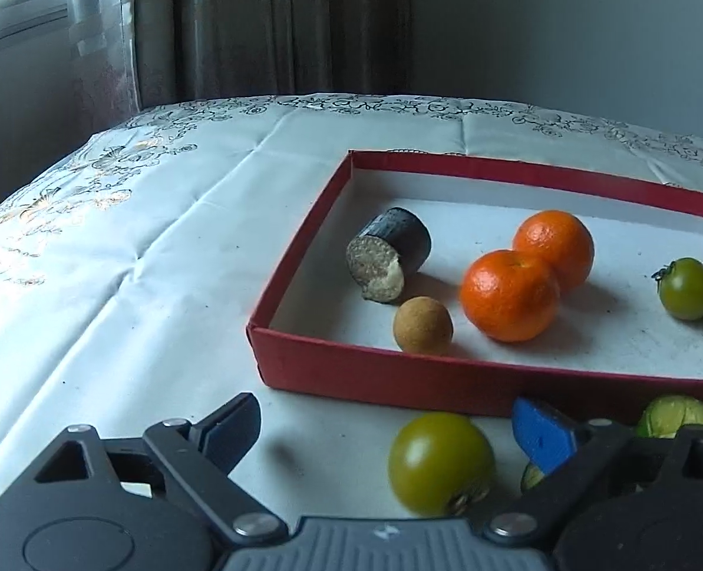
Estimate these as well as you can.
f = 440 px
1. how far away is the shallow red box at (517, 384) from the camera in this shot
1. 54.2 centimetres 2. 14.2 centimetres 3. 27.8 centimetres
2
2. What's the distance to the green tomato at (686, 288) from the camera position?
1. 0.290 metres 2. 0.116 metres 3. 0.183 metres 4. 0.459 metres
3
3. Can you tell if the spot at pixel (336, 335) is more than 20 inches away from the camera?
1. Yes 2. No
2
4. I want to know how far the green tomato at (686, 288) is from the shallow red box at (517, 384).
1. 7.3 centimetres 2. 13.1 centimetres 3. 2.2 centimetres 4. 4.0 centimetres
2
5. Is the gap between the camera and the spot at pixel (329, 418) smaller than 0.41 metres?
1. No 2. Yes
2
